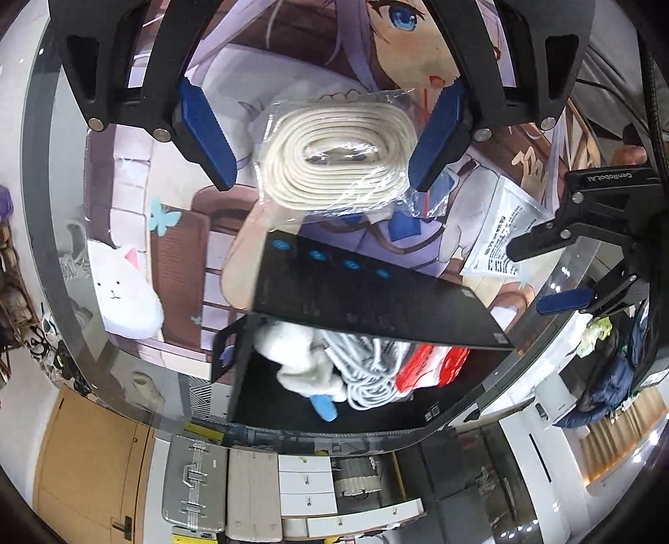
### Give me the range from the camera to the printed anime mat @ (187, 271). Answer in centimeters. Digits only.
16.3

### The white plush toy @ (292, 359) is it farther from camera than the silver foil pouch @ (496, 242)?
no

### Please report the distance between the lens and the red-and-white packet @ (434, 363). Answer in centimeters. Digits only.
15.0

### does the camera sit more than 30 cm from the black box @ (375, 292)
no

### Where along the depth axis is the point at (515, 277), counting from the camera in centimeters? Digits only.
19.9

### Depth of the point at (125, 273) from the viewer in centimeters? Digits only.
15.9

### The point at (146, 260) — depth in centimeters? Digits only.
15.5

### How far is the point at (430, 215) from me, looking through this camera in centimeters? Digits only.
15.8

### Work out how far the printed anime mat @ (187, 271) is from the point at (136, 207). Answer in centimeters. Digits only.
5.8

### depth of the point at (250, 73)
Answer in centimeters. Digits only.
10.7

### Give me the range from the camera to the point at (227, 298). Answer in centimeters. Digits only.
17.8

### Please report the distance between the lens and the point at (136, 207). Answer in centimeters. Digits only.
13.5

